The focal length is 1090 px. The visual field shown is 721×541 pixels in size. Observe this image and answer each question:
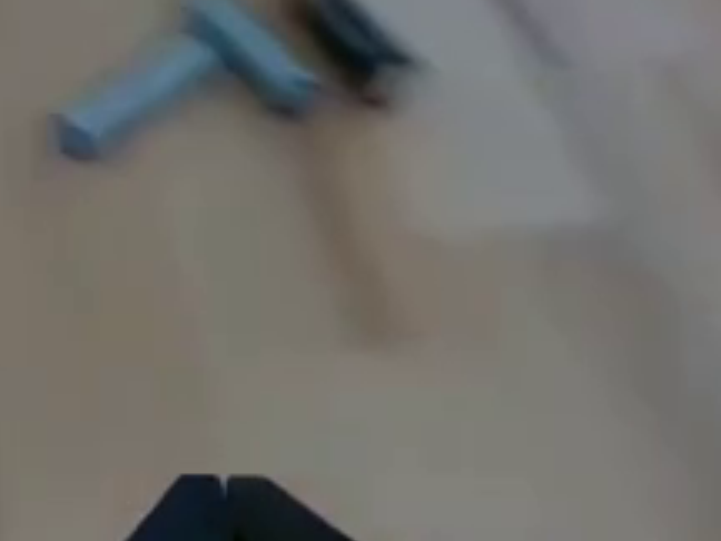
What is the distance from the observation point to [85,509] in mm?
176

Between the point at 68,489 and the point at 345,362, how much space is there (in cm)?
5.8

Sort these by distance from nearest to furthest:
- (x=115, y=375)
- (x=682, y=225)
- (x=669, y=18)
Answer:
(x=115, y=375)
(x=682, y=225)
(x=669, y=18)

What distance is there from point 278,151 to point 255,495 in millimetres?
151

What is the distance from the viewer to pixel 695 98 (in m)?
0.278

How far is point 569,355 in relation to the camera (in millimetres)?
218

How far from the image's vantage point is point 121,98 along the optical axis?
23.4 cm

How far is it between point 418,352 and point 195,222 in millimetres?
53

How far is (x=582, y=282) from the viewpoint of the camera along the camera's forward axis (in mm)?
232

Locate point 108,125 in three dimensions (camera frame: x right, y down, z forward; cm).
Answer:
(-5.4, -3.1, 23.0)

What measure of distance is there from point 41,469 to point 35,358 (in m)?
0.024

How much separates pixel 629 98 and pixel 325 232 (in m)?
0.087

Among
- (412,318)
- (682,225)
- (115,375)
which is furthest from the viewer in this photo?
(682,225)

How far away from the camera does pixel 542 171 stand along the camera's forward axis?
0.828 ft

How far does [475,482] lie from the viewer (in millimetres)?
195

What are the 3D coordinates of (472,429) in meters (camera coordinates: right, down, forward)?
(0.019, 0.029, 0.202)

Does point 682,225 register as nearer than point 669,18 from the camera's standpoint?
Yes

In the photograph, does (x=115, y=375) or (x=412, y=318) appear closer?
(x=115, y=375)

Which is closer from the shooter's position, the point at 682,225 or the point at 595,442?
the point at 595,442

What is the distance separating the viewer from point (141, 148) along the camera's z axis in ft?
0.775

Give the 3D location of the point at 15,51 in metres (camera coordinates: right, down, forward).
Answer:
(-0.082, -0.053, 0.252)

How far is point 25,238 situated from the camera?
0.700 feet

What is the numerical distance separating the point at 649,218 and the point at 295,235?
75 millimetres
